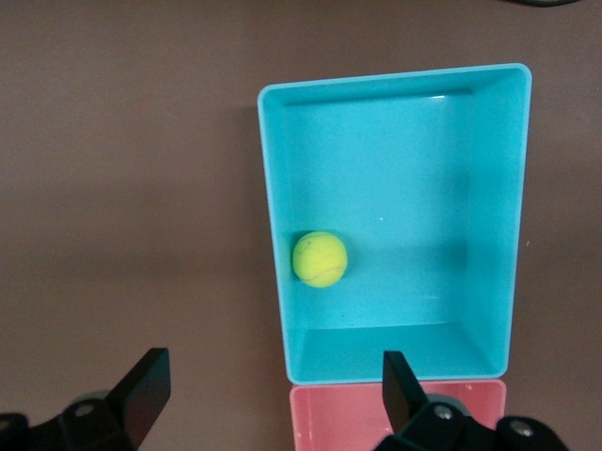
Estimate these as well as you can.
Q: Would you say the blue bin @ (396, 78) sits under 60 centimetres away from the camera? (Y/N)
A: Y
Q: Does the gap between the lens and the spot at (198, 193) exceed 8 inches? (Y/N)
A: Y
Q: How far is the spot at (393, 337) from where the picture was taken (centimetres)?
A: 47.3 centimetres or so.
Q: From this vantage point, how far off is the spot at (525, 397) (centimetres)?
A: I'd say 51.4 centimetres.
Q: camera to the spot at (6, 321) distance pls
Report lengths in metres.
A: The depth is 0.523 metres.
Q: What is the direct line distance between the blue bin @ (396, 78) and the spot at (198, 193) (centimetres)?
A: I get 27.0 centimetres.
